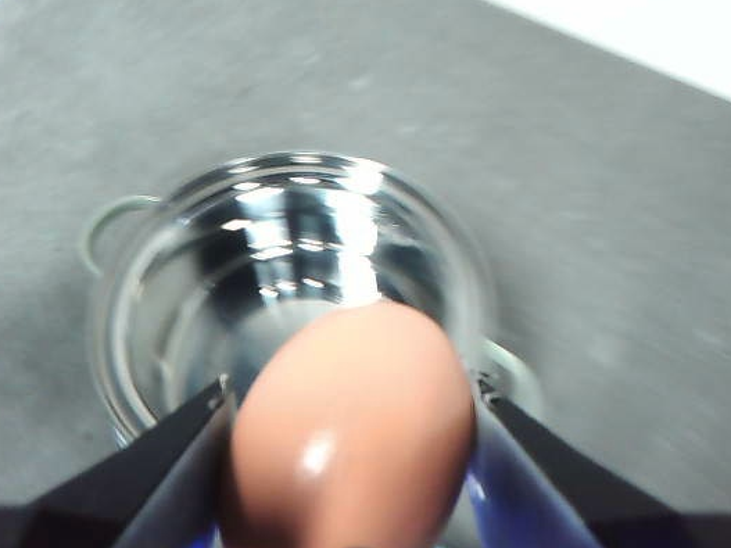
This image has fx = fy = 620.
1. How far is the surface at <169, 544> from where the picture was taken? Measure in millimeters. Answer in a sentence.
Its depth is about 93 millimeters.
2. Find the distance between the egg at pixel <351, 447> and the camera. Measure in millimeters. Answer in a sentence.
Its depth is about 97 millimeters.
3. Has the surface at <201, 229> got more than 200 millimeters of space between it and the camera? (Y/N)
Y.
4. How far is the surface at <648, 407> from where the picture was taken? Measure in millimeters. Tell me briefly.
485 millimeters, roughly.
5. What depth does the camera see the surface at <425, 237> at? Measure in millimeters. Answer in a sentence.
I'd say 404 millimeters.
6. Determine whether the surface at <561, 283> is positioned at a distance of less than 810 millimeters from the camera. (Y/N)
Y.
